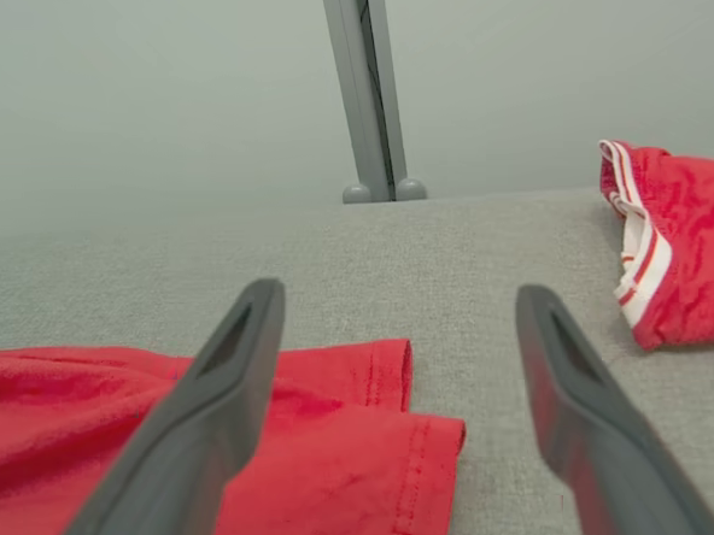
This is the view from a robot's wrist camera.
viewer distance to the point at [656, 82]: 64.2 cm
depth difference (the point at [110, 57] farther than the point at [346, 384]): 45.6 cm
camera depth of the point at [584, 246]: 36.3 cm
